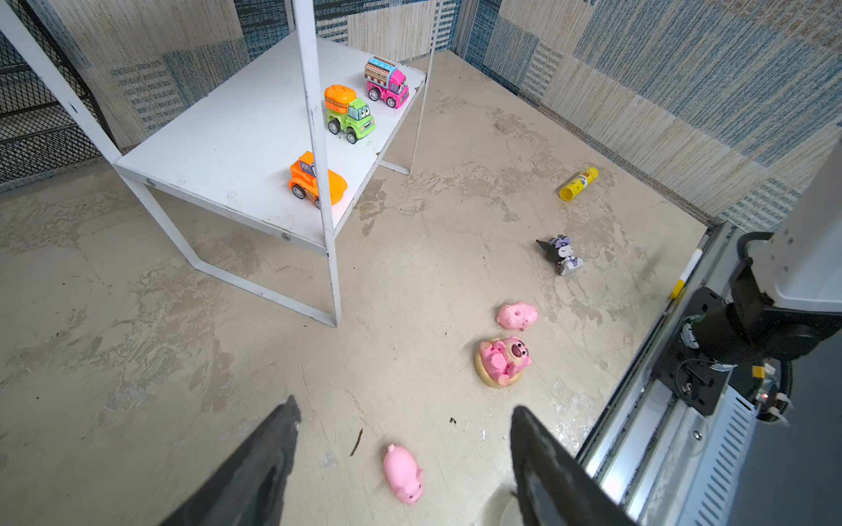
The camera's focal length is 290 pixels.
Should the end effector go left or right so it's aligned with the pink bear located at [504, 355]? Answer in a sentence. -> That's right.
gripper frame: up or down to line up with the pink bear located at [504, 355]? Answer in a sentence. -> Go down.
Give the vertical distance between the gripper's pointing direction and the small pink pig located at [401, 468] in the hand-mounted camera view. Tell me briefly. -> Around 210 mm down, I think.
